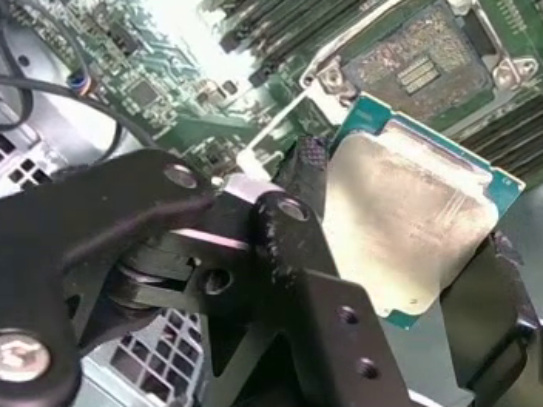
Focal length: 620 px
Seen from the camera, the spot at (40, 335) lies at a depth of 6.6 cm.
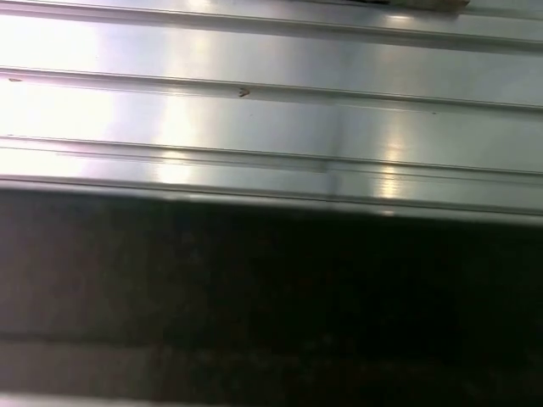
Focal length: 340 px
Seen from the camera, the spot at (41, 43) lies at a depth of 19.4 cm.
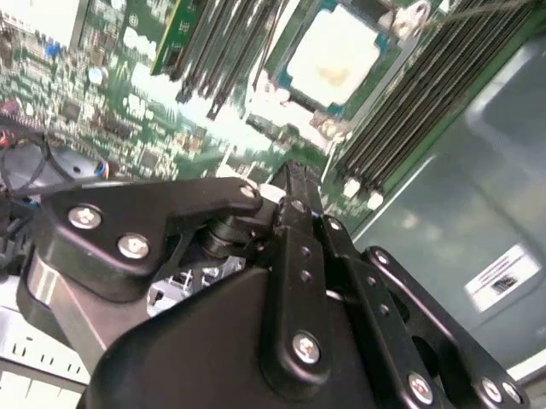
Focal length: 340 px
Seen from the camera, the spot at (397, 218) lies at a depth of 23.2 cm.
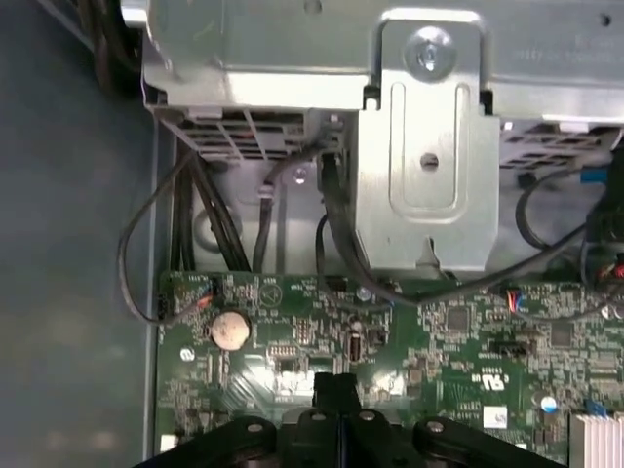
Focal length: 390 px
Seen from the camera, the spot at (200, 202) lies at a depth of 22.5 cm.
